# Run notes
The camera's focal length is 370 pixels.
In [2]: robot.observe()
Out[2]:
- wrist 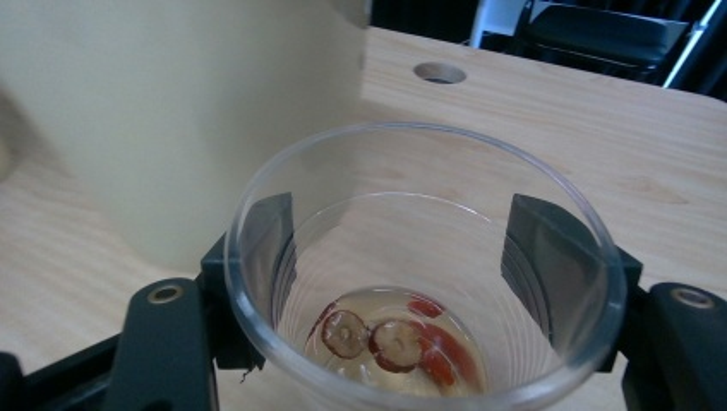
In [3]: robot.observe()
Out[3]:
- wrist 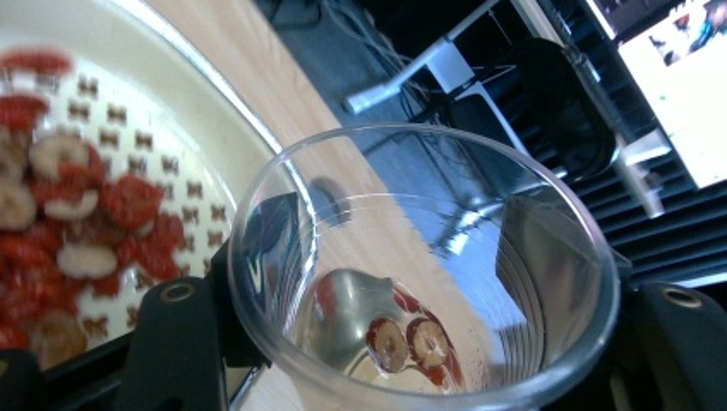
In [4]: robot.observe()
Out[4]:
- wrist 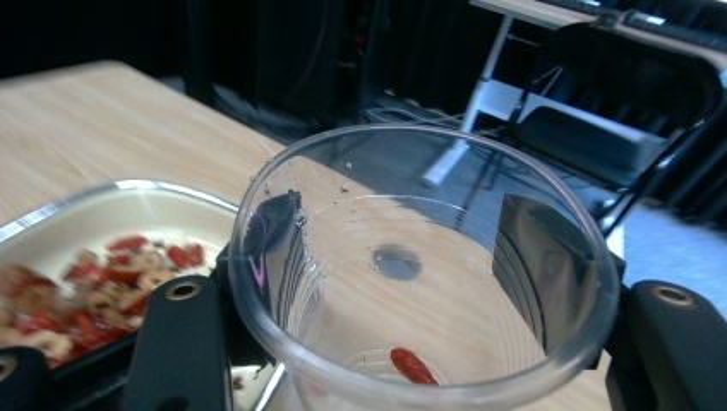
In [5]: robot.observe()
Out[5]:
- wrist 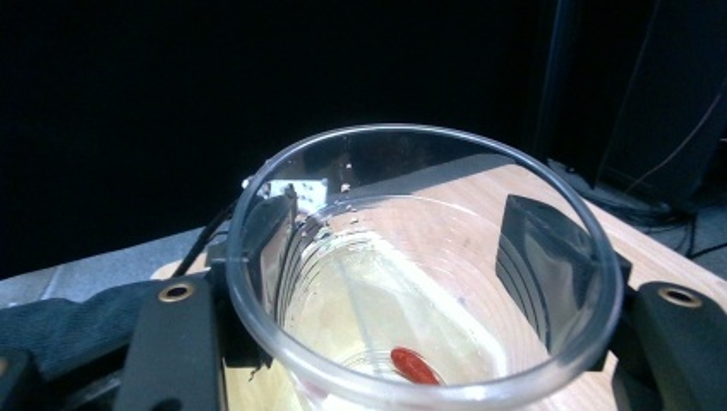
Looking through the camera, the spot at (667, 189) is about 130.9 centimeters away.
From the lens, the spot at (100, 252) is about 118.3 centimeters away.
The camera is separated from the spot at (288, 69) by 106.6 centimeters.
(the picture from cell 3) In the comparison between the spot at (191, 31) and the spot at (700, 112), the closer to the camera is the spot at (191, 31).
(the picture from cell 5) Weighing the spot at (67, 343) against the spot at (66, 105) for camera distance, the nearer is the spot at (67, 343).
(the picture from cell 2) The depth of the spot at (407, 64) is 36.0 centimeters.
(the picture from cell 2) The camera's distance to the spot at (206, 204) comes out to 14.5 centimeters.
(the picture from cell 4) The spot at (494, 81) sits 158.3 centimeters from the camera.
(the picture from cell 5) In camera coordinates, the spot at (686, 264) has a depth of 41.7 centimeters.
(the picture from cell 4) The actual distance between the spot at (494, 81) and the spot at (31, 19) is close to 156.8 centimeters.
